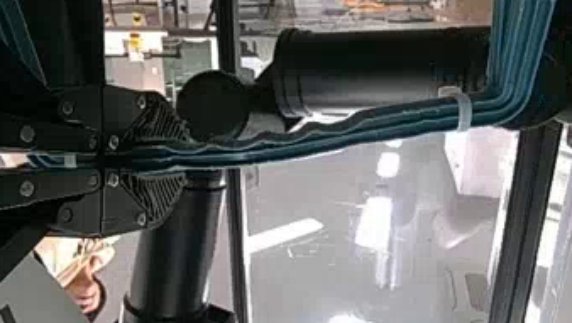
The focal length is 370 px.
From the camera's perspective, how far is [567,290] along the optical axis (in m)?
0.426

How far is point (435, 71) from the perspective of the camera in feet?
0.914

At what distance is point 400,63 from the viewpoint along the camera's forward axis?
285 millimetres

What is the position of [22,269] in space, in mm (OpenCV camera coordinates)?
(-166, 69, 237)

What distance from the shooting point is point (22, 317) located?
0.228 meters

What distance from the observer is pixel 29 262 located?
0.799ft

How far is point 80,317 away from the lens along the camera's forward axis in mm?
271

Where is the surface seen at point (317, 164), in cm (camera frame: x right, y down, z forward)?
(5.5, 0.6, 64.1)

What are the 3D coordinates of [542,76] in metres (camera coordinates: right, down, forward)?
(0.177, -0.059, 0.244)

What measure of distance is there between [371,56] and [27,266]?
0.284 metres

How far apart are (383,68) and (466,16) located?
335 millimetres

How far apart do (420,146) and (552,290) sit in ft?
0.828

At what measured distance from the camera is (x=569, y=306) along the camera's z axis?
43.0 centimetres

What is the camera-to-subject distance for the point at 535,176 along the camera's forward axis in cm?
42.4

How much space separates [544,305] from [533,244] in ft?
0.288

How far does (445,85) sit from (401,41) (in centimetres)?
4.9

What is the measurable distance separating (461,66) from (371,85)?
6.8cm

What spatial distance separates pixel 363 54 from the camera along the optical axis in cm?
29.3
